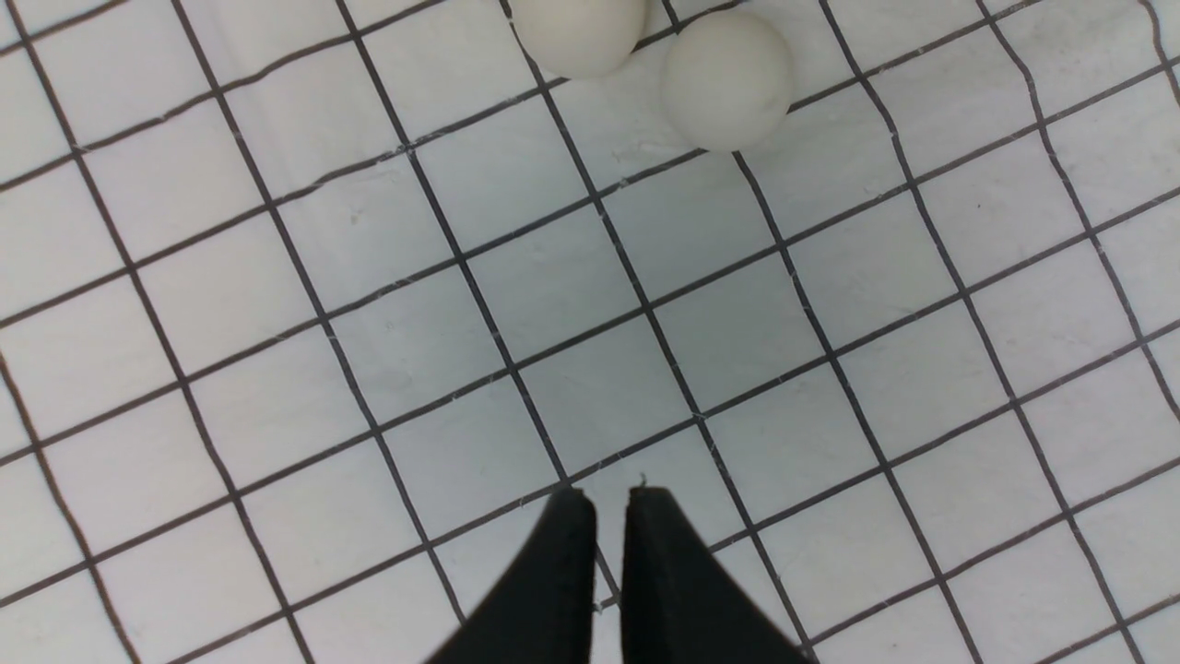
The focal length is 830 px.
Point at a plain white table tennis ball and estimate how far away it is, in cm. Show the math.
Position in the image: (726, 84)
Opposite edges: (661, 80), (792, 80)
Size in the image = 792 - 661 = 131 px
Physical size ≈ 3.8 cm
Distance from the camera = focal length · physical size / size in the image = 830 · 3.8 / 131 = 24.1 cm
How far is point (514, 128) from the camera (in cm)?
26.6
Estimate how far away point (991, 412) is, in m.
0.268
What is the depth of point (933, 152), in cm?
27.1
